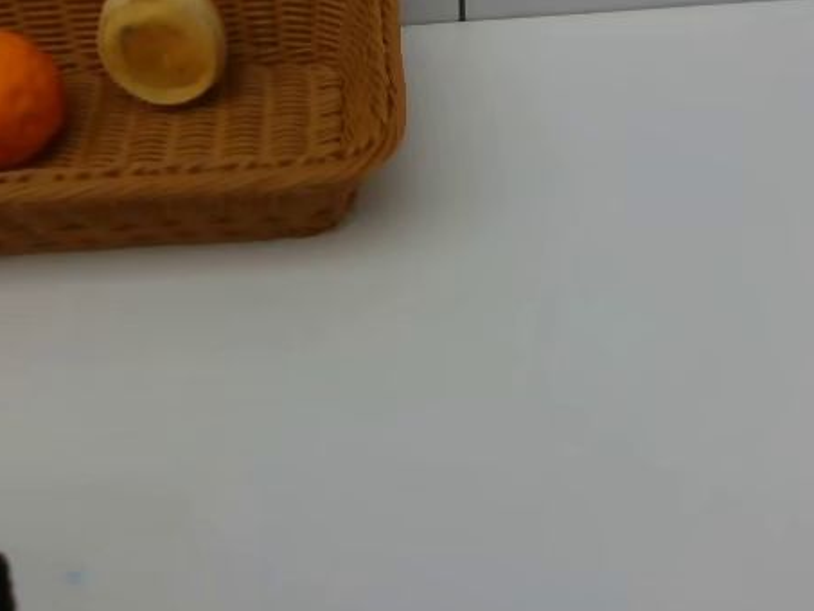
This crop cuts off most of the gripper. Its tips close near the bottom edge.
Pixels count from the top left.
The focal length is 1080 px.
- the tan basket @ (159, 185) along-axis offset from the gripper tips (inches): 14.3
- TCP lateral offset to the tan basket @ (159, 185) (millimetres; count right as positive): -107
